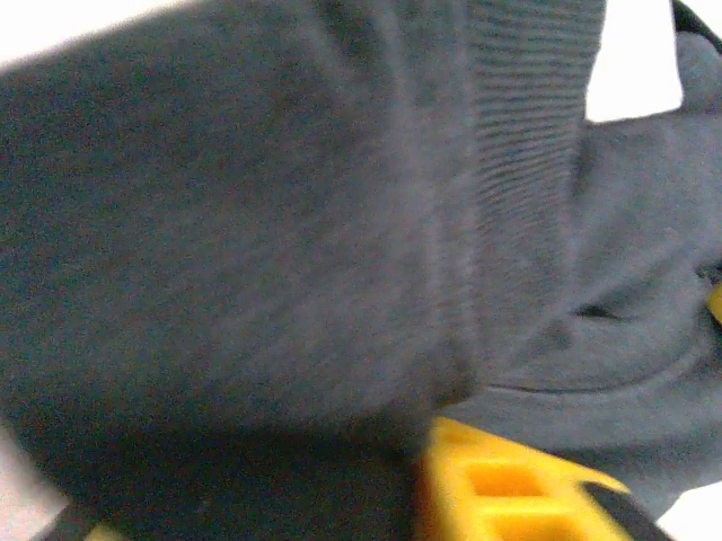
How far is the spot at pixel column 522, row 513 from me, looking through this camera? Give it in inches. 2.3
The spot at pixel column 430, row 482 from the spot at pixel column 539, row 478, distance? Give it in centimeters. 1.6
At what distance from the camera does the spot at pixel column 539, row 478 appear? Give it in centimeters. 6.6
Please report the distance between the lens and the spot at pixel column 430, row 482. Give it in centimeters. 6.9
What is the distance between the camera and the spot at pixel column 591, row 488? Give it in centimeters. 6.2
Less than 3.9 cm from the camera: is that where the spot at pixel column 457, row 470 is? nope
